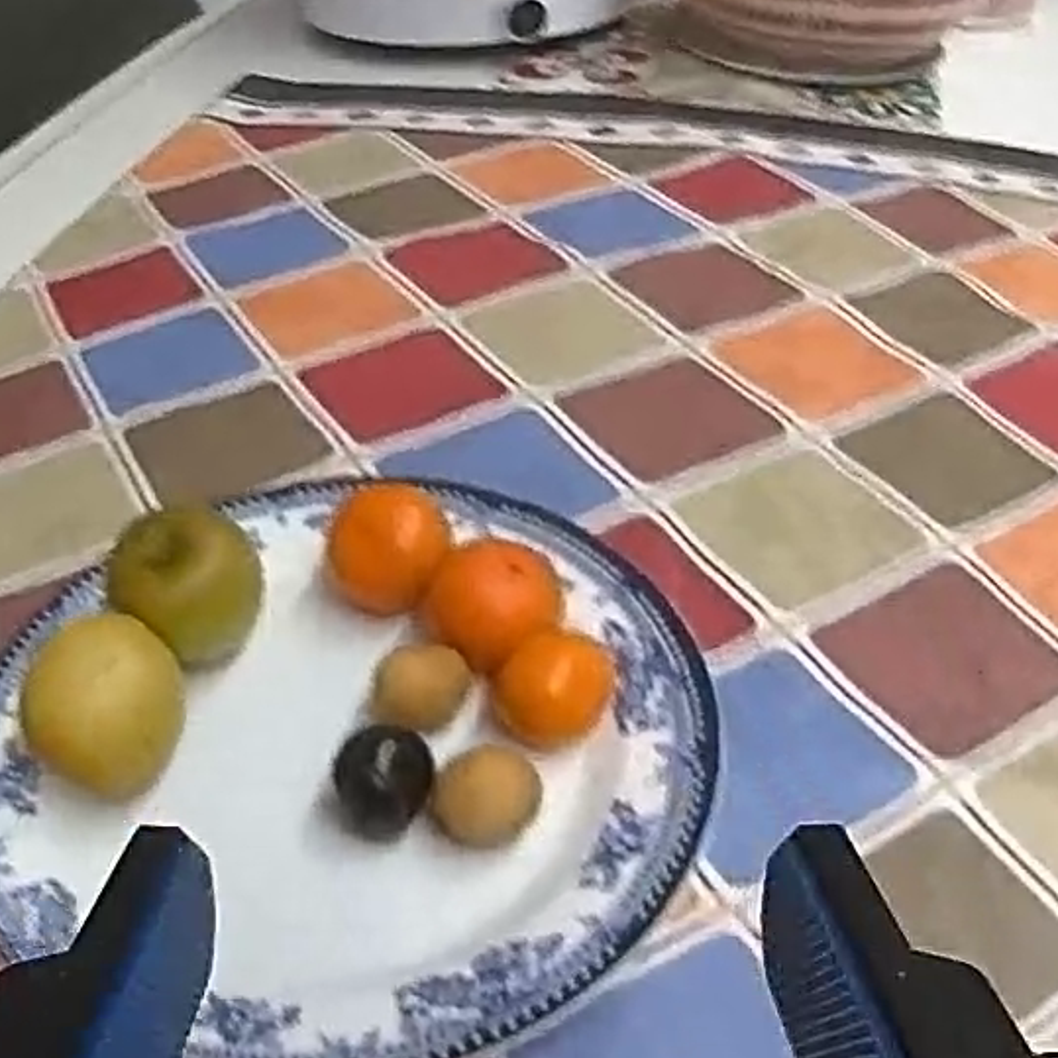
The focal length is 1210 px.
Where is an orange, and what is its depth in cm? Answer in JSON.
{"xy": [387, 532], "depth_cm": 36.7}
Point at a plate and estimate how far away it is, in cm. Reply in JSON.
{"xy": [366, 958], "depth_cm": 28.9}
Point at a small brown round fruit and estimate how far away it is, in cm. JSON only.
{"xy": [485, 790], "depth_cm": 30.6}
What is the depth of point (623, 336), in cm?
50.9
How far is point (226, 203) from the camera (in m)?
0.632
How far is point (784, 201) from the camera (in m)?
0.604
